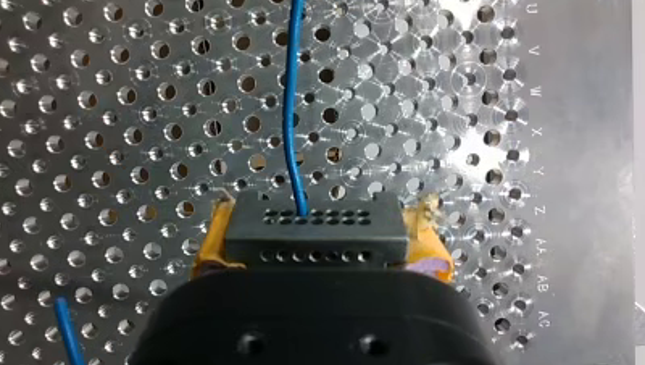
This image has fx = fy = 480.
### Am I right that the spot at pixel column 278, row 16 is closer to the camera than the connector at pixel column 313, row 233, or not?
no

### Which is the far one, the spot at pixel column 128, row 281 or the spot at pixel column 203, row 306?
the spot at pixel column 128, row 281

### The connector at pixel column 313, row 233 is how far from the spot at pixel column 328, row 168, in inches?
approximately 5.5 inches

### At what distance from the camera does the spot at pixel column 328, row 168 appear, in inches?
approximately 9.9 inches

### how about the spot at pixel column 108, row 91, is it farther than 16 inches from the camera
no

